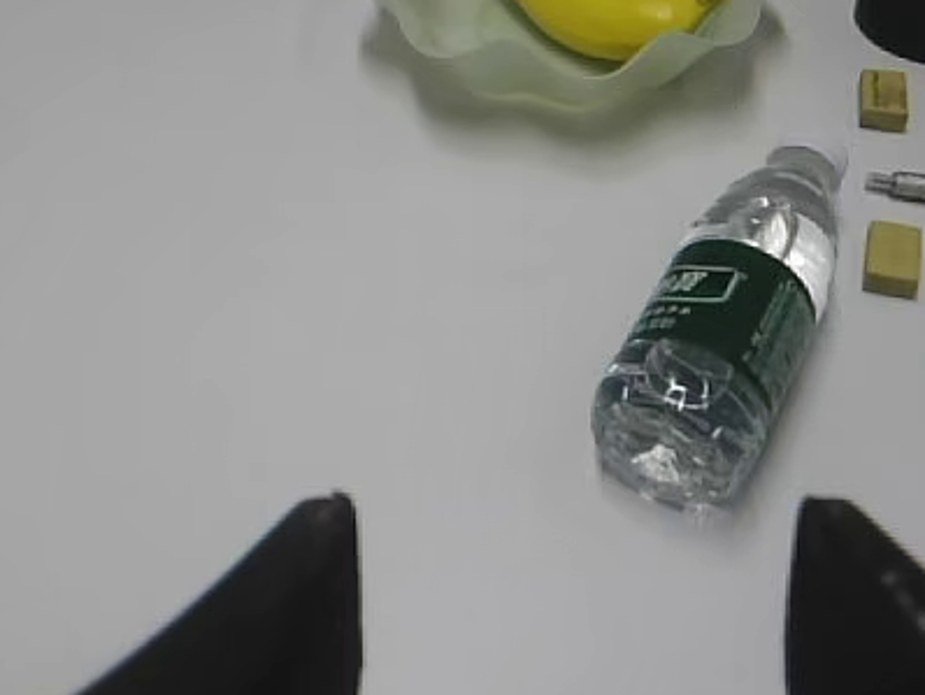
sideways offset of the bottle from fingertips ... right: 4 cm
